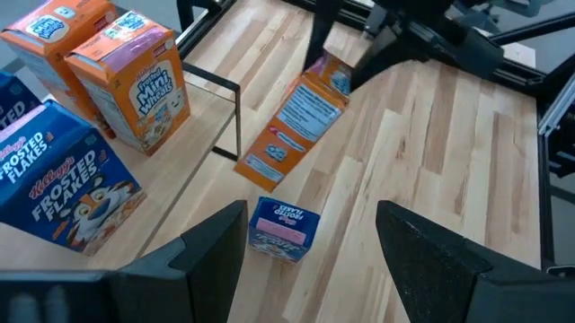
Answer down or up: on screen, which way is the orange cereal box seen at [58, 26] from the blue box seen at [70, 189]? Up.
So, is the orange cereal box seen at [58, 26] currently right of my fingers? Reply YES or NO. NO.
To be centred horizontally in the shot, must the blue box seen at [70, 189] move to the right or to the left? Right.
